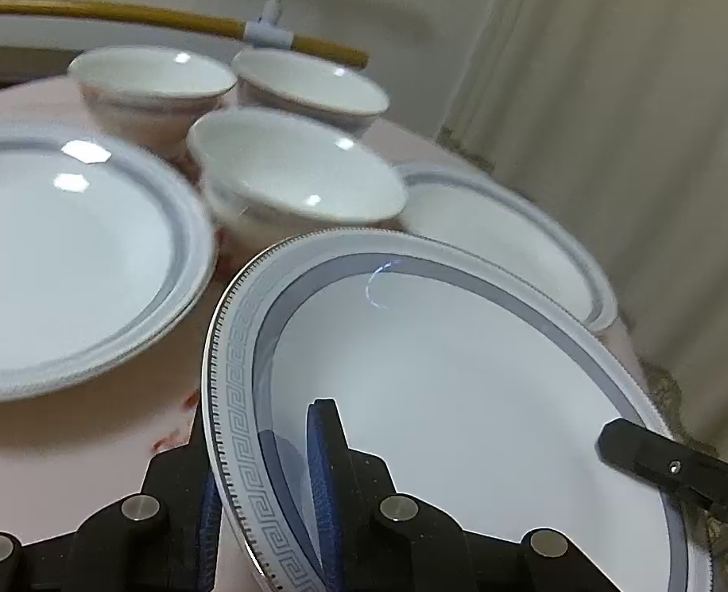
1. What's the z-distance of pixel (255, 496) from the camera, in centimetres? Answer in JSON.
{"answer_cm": 9.4}
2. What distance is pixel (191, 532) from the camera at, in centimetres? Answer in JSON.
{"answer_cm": 7.6}
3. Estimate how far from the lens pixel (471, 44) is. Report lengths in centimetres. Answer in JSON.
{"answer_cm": 153.3}
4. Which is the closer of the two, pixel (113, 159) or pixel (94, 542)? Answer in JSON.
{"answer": "pixel (94, 542)"}
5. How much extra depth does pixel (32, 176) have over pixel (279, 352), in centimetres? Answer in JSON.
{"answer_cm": 8.4}
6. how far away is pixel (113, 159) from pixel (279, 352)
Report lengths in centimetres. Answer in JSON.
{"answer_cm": 19.4}
